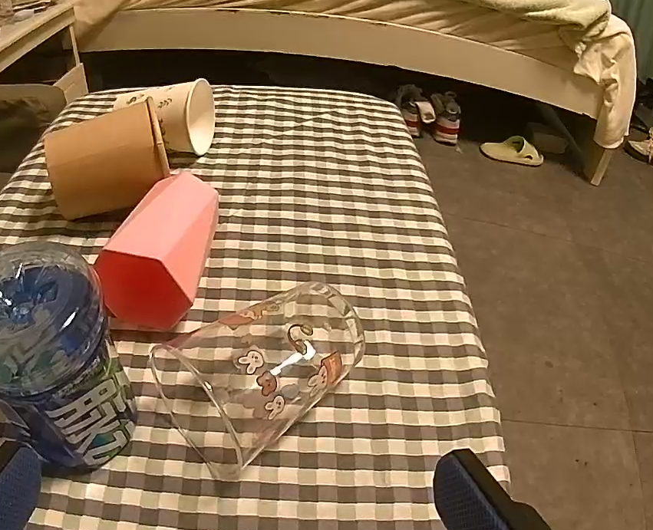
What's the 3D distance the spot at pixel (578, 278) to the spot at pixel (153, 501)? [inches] 48.3in
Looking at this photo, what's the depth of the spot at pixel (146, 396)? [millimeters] 245mm
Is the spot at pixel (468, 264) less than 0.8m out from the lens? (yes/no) no
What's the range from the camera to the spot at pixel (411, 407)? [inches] 10.4in
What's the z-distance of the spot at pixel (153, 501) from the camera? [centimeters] 20.3cm
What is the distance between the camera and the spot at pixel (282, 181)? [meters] 0.400m
